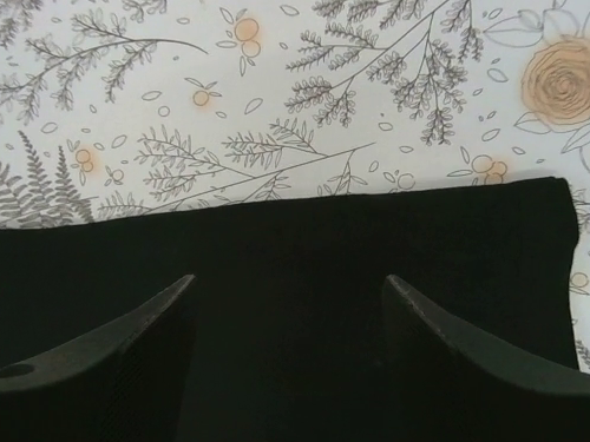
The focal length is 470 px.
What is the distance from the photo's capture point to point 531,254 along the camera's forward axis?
0.717ft

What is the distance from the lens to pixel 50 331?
10.74 inches

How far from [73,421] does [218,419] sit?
202mm

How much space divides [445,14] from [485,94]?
0.043 metres

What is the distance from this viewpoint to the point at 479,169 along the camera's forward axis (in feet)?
0.733

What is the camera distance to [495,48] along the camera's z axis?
8.58 inches

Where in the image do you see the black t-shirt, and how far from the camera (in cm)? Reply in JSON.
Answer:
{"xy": [270, 244], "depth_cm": 24.2}

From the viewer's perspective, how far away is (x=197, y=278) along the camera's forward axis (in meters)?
0.251

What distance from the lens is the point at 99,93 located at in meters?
0.259

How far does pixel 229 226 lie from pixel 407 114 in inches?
4.22

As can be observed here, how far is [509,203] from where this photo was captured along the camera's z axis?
0.718 ft

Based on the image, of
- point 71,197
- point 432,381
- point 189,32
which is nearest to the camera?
point 432,381

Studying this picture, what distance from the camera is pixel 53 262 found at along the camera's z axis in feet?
0.884

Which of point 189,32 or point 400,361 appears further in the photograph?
point 189,32

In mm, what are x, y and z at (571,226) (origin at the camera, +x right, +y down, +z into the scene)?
(130, 3, 216)

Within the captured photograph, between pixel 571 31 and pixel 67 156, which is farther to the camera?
pixel 67 156

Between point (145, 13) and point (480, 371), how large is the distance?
0.814 feet

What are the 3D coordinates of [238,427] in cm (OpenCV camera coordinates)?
(-3.1, 11.3, 25.1)
